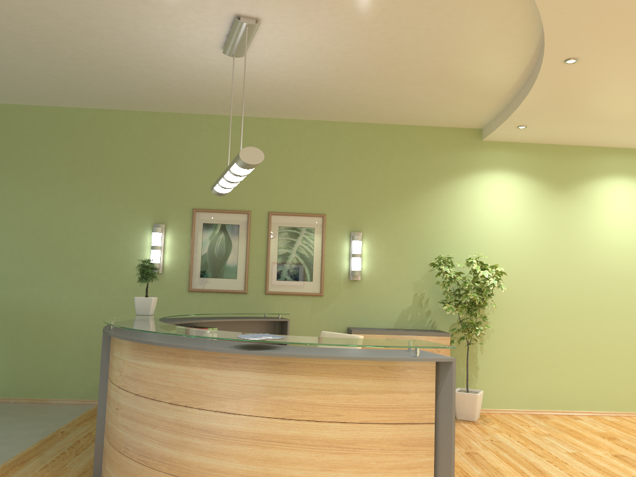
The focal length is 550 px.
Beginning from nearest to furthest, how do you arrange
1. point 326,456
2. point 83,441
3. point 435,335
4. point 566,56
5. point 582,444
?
point 326,456 → point 566,56 → point 83,441 → point 582,444 → point 435,335

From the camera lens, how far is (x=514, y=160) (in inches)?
273

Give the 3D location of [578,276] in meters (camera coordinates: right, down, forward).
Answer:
(3.24, 0.48, 6.85)

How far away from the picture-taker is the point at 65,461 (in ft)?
14.2

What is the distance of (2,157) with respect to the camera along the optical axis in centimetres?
656

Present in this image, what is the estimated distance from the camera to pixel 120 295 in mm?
6495

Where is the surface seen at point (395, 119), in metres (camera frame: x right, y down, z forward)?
(0.94, -1.45, 6.70)

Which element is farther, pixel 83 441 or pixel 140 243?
pixel 140 243

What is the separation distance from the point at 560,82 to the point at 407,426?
3.62 m

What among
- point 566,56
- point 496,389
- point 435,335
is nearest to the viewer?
point 566,56

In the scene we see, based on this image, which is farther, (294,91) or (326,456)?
(294,91)

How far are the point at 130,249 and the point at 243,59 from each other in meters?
2.79

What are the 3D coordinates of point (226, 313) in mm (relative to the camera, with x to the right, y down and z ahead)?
(-938, 766, 5637)

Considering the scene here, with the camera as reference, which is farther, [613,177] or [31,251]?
[613,177]

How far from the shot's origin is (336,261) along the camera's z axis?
6685mm

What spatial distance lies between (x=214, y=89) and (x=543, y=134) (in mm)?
3883

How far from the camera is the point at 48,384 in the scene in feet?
20.9

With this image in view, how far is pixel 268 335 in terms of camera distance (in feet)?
10.5

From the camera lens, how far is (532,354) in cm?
673

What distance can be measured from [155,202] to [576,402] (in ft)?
18.5

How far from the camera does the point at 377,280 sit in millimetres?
6699

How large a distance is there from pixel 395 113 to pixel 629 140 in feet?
9.47

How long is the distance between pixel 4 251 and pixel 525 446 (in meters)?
6.06
